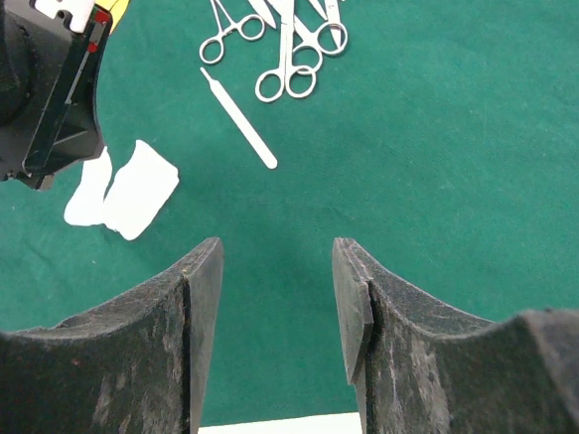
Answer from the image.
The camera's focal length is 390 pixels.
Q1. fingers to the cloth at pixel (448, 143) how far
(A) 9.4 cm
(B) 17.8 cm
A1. (B)

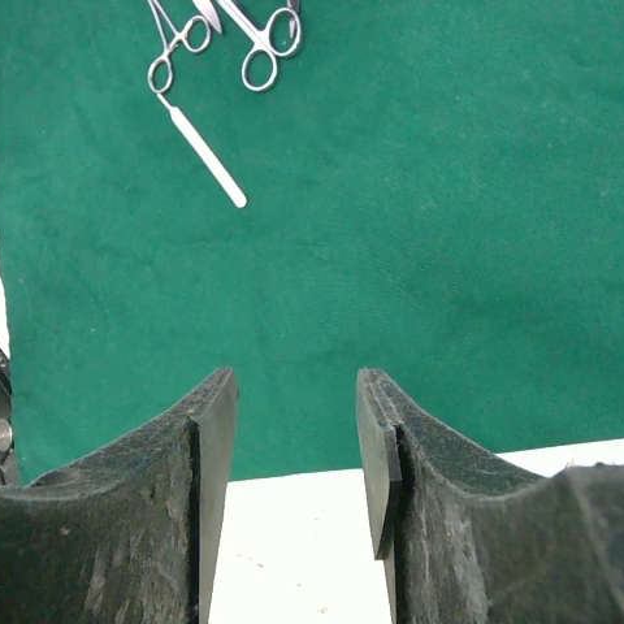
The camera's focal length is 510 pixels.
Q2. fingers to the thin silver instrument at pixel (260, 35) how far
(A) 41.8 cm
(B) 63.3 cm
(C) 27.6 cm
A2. (C)

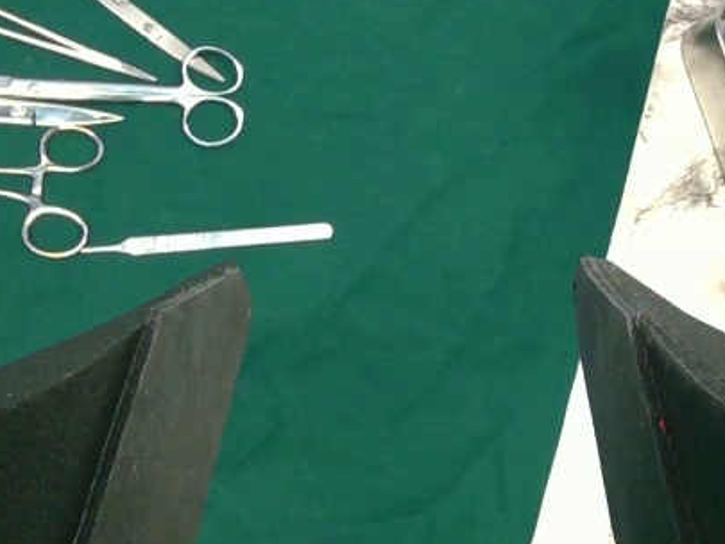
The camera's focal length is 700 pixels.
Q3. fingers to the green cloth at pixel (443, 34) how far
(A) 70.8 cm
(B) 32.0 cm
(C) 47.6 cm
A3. (B)

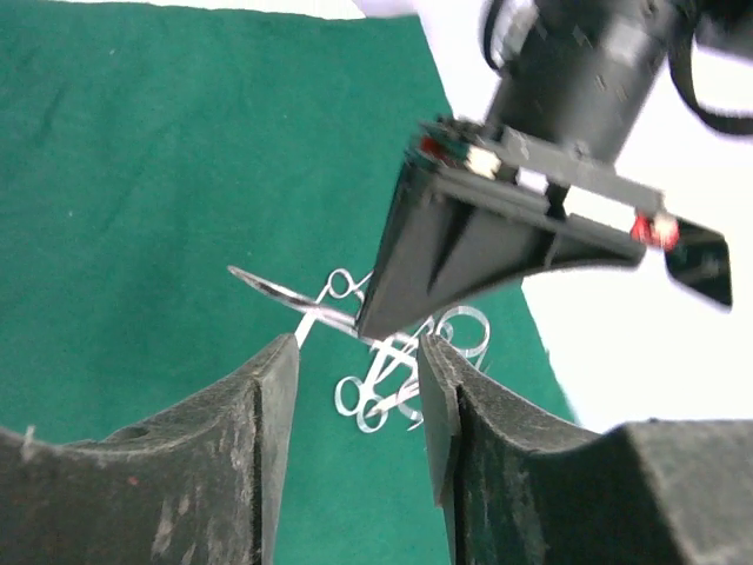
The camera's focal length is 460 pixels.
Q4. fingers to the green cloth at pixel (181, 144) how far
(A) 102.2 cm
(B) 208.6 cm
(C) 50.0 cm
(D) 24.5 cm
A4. (D)

